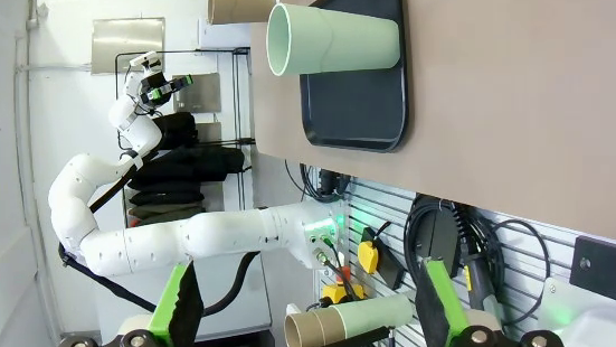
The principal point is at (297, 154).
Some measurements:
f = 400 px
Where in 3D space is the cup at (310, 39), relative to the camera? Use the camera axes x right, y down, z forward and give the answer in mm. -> [13, -132, 441]
